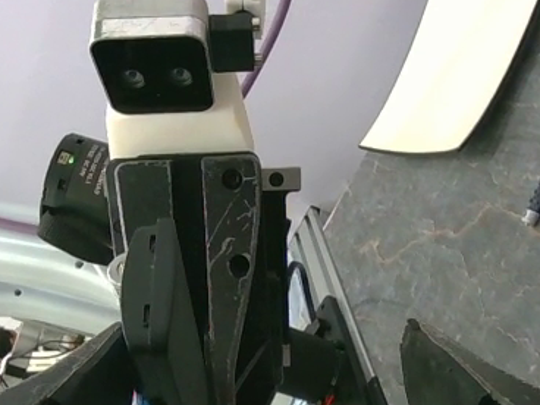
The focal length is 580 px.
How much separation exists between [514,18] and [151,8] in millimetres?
379

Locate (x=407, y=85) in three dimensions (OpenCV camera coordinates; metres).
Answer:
(0.148, -0.124, 0.633)

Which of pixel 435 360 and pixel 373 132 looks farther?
pixel 373 132

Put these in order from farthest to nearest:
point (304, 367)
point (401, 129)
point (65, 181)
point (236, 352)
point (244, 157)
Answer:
point (401, 129) > point (304, 367) > point (65, 181) > point (244, 157) > point (236, 352)

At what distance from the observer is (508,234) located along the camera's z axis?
40.3cm

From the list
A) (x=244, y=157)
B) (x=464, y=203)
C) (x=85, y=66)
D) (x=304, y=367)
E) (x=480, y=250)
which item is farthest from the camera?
(x=85, y=66)

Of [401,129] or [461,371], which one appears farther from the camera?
[401,129]

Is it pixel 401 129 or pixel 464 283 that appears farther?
pixel 401 129

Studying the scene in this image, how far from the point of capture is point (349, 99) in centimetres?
74.3

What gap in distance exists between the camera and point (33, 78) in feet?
2.32

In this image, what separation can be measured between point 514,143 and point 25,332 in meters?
0.70

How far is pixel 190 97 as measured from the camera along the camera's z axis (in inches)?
9.16

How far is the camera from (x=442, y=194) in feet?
1.66

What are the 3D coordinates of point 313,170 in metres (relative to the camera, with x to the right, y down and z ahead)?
(0.058, -0.041, 0.778)

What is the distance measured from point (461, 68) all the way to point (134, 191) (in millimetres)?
418

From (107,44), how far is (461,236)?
0.33m

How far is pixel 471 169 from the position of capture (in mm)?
478

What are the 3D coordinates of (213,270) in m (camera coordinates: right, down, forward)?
(-0.020, 0.025, 0.205)

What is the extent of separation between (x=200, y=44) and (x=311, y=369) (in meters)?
0.37

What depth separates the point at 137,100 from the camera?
0.23 meters

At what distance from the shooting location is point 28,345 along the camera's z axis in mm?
828

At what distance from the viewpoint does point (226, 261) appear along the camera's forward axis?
207 mm

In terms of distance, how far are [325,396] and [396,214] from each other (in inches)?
7.51
